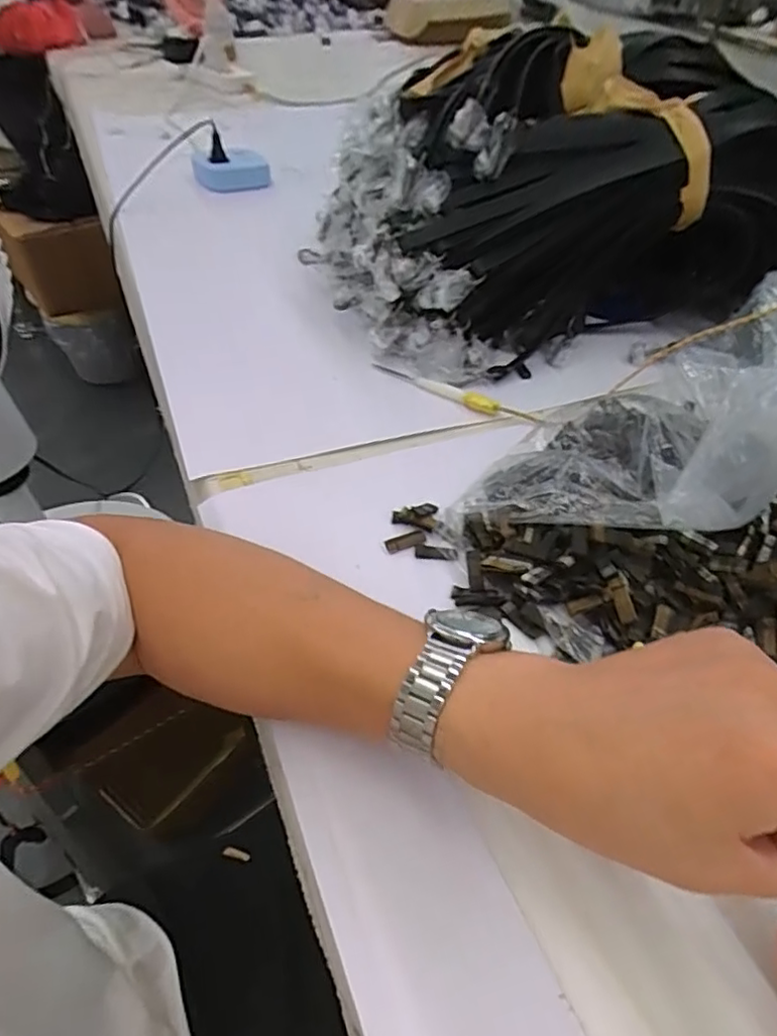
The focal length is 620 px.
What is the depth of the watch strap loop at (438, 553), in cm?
41.8
